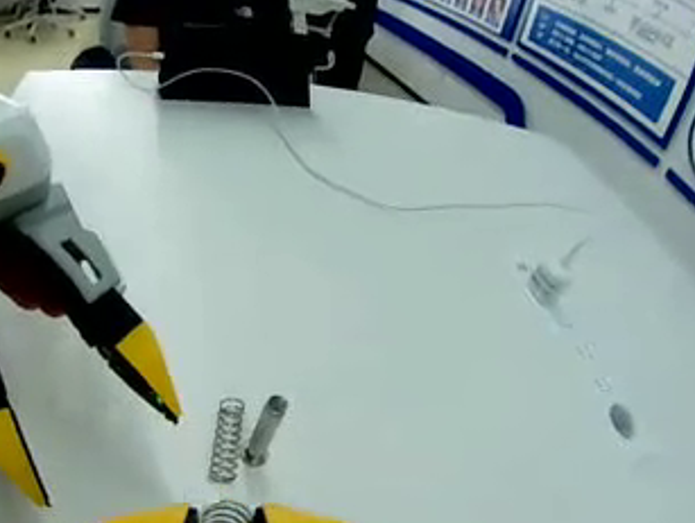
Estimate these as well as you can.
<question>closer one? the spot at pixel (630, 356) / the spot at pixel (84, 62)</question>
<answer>the spot at pixel (630, 356)</answer>
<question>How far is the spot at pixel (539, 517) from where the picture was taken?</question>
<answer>11.6 inches</answer>
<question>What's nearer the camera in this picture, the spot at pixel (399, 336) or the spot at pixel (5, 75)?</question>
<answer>the spot at pixel (399, 336)</answer>
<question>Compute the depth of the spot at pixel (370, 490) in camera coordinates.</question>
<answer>10.7 inches</answer>
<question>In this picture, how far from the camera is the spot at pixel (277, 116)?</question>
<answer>25.9 inches</answer>
